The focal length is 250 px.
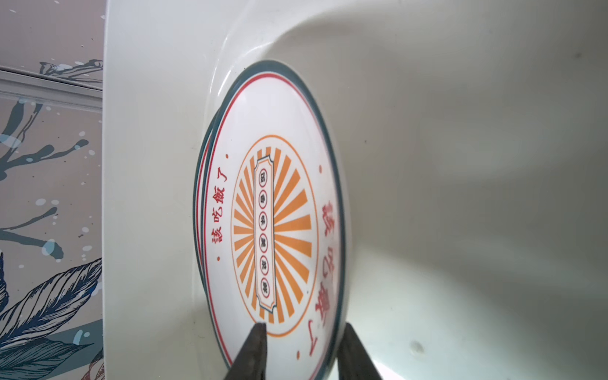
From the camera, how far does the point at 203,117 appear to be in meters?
0.225

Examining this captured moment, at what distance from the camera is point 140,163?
0.697ft

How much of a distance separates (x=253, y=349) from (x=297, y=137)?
0.088m

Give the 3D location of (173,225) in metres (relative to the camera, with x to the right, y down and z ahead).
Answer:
(-0.127, 0.032, 0.239)

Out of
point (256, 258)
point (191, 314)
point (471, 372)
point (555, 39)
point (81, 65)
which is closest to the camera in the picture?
point (555, 39)

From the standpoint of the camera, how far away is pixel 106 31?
16.7cm

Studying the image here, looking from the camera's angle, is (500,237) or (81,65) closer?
(500,237)

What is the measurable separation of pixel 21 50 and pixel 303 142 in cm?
53.9

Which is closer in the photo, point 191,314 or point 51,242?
point 191,314

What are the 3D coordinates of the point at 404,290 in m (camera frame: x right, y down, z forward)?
(0.045, 0.043, 0.112)

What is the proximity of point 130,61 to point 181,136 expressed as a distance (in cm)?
6.2

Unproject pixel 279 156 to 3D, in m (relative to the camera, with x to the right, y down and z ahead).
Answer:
(-0.014, -0.018, 0.141)

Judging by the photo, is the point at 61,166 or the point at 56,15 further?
the point at 61,166

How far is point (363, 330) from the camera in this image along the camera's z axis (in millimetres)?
128

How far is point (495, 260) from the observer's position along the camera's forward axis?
3.45 inches

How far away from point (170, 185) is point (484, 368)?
0.804 feet

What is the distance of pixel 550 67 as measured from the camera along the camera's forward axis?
0.074m

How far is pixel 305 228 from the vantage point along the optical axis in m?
0.124

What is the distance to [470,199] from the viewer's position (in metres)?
0.092

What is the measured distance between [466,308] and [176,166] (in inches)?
9.17

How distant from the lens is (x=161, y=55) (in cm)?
18.4

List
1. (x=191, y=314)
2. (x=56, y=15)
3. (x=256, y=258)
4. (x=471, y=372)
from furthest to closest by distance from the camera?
(x=56, y=15), (x=191, y=314), (x=256, y=258), (x=471, y=372)

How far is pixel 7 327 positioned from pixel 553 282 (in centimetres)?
77.5
